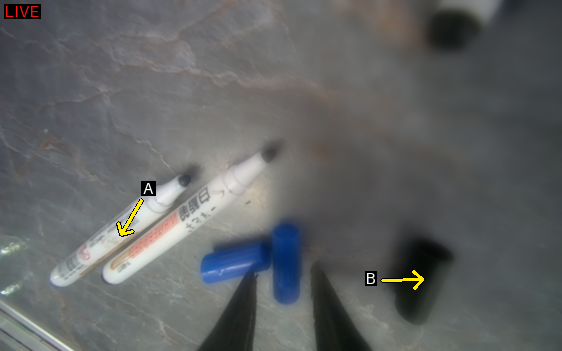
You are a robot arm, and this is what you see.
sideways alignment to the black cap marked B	6 cm right
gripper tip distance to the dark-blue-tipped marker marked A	8 cm
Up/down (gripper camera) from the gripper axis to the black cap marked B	up
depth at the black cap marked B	8 cm
